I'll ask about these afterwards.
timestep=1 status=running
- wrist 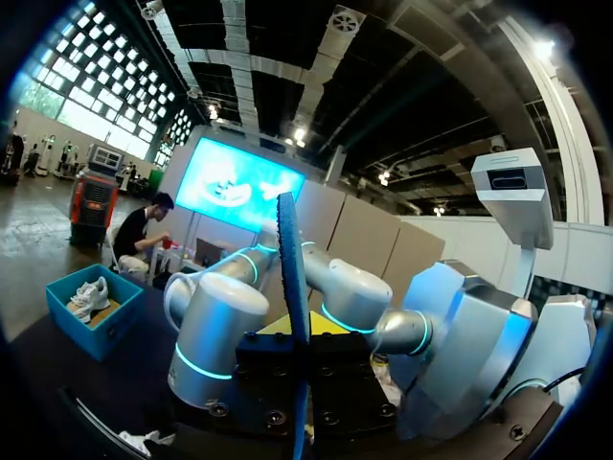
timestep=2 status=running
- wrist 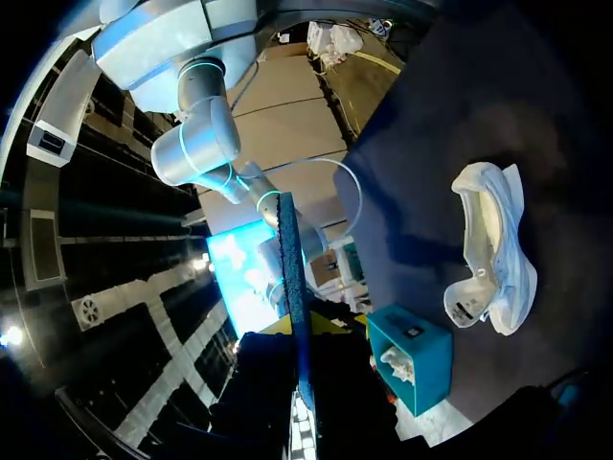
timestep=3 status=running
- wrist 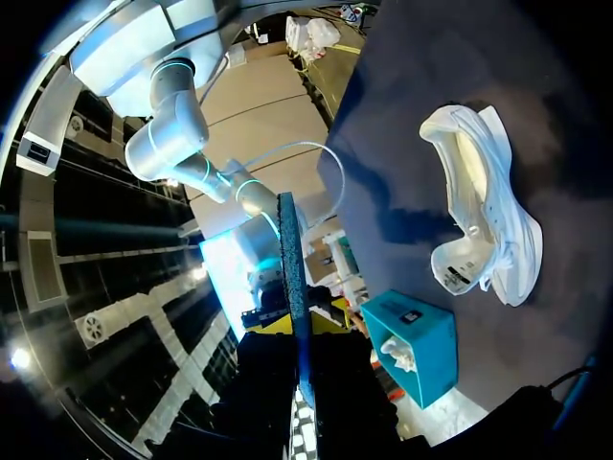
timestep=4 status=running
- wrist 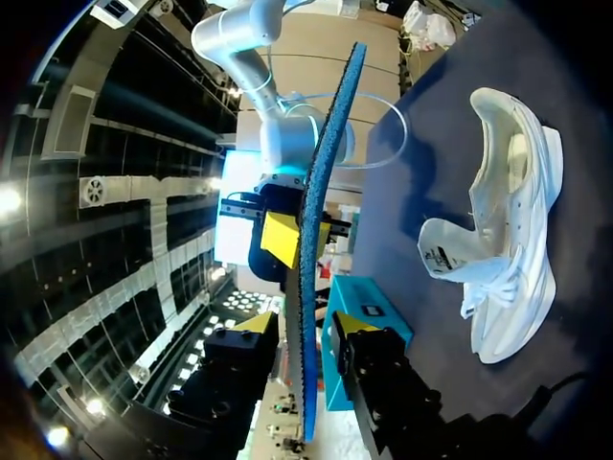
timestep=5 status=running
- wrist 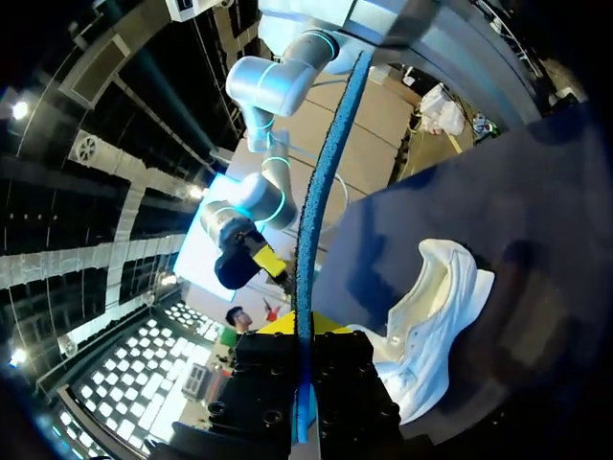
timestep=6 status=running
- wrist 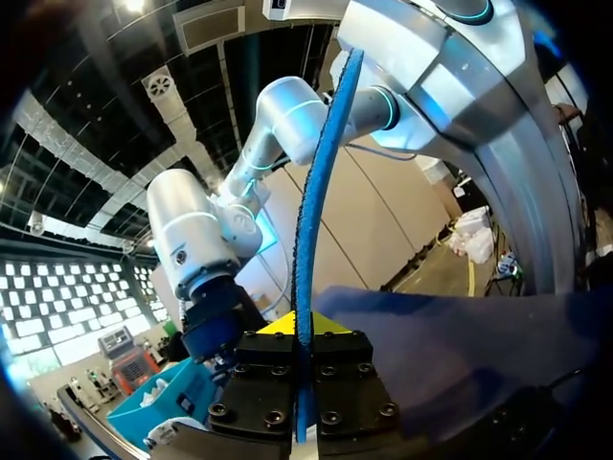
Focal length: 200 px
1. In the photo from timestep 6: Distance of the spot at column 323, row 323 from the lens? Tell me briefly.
About 0.10m from the camera.
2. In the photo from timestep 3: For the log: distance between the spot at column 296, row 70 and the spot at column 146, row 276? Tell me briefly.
5.49m
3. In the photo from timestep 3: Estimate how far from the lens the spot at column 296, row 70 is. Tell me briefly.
It's about 2.09m away.
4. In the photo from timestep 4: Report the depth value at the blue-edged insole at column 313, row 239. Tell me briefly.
Depth: 0.07m.
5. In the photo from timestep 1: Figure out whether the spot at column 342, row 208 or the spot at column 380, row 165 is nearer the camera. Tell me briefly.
The spot at column 342, row 208 is closer.
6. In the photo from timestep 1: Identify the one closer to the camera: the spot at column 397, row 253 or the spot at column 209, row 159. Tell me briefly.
That would be the spot at column 209, row 159.
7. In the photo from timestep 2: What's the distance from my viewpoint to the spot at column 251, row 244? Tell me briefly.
That's 1.80m.
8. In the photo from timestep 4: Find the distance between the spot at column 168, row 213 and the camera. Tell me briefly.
Its depth is about 4.29m.
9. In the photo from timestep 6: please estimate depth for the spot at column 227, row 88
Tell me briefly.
Its depth is about 3.36m.
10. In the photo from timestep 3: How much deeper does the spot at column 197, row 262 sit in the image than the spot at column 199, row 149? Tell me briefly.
The spot at column 197, row 262 is farther by 5.97m.
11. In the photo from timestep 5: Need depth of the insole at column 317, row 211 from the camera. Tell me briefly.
The depth is 0.08m.
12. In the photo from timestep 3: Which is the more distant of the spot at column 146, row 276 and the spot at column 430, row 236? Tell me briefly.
The spot at column 146, row 276.
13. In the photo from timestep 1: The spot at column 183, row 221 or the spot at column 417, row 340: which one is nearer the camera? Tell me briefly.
That would be the spot at column 417, row 340.
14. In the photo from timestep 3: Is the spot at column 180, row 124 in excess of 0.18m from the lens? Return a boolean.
True
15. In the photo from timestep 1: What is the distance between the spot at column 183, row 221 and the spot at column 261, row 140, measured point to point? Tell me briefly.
Around 6.74m, point to point.
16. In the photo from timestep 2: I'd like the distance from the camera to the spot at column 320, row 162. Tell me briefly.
It's about 2.18m away.
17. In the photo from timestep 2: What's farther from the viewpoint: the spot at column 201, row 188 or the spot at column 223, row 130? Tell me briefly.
The spot at column 201, row 188 is the farther one.
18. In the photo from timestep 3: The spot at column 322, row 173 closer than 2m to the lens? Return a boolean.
True
